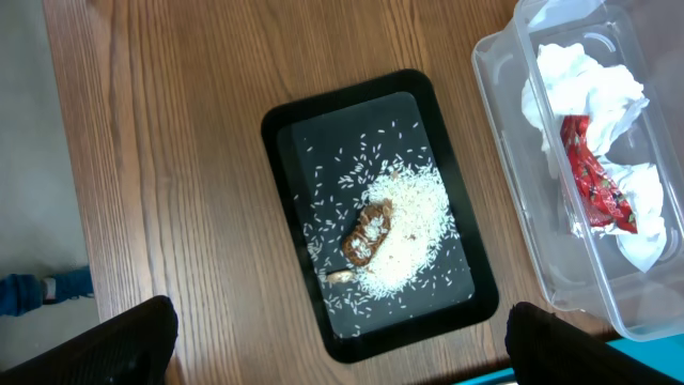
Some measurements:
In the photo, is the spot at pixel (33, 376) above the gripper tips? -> No
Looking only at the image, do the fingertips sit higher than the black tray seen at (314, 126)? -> No
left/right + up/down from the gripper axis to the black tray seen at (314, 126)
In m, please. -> Left by 0.033 metres / down by 0.034 metres
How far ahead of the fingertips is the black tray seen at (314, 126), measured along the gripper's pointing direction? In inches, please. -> 12.5 inches
